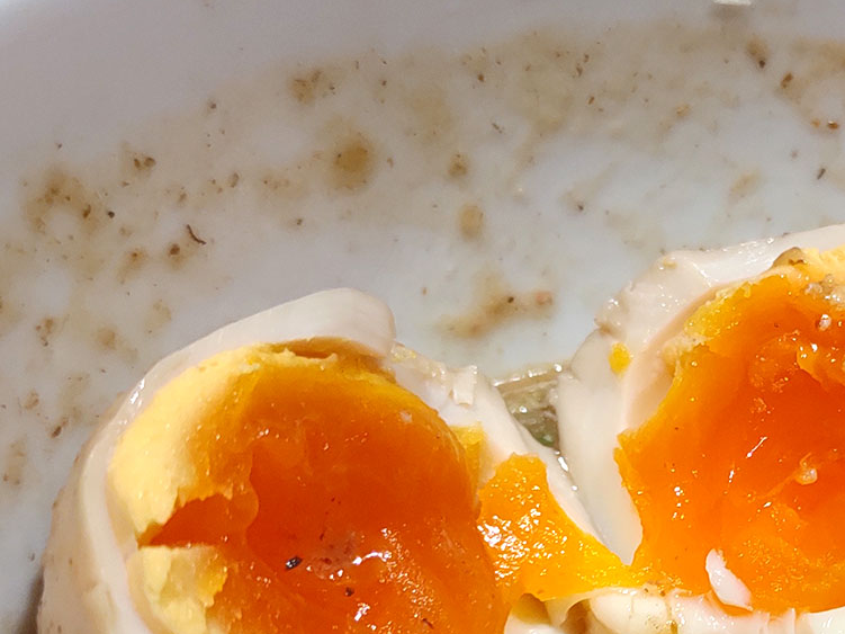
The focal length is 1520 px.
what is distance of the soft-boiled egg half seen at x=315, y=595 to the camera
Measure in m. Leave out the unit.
0.131

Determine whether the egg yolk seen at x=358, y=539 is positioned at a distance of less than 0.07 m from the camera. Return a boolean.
False

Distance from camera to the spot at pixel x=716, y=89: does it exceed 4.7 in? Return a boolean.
True

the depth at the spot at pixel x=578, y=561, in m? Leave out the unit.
0.142

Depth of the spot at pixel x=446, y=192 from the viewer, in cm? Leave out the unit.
16.4

